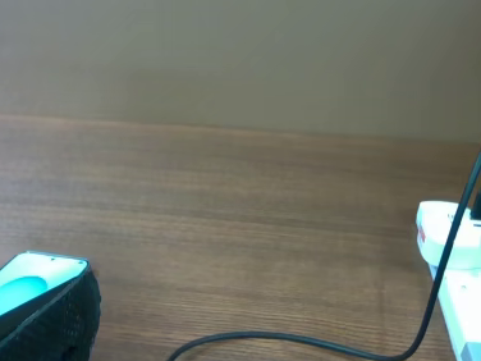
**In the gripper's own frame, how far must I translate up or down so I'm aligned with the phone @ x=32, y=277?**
6.4 inches down

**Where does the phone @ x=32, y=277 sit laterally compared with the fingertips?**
8.6 inches left

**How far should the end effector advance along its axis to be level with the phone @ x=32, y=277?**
7.3 inches

